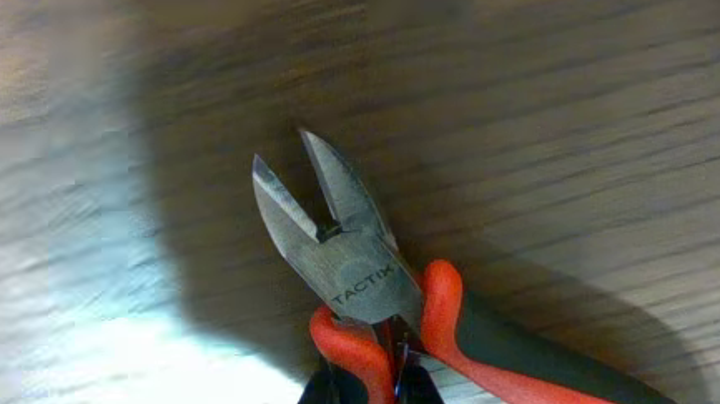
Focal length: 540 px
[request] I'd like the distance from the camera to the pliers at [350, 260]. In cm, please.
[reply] 8.1
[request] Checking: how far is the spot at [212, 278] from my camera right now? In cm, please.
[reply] 8.7
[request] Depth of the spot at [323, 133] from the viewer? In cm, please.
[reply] 7.9
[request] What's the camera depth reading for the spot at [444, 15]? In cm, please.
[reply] 7.3
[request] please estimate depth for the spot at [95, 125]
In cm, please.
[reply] 7.7
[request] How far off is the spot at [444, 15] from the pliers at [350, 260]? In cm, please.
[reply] 3.7
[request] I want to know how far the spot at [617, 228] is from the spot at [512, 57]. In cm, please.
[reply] 3.3
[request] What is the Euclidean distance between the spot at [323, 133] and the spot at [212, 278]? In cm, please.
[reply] 3.0
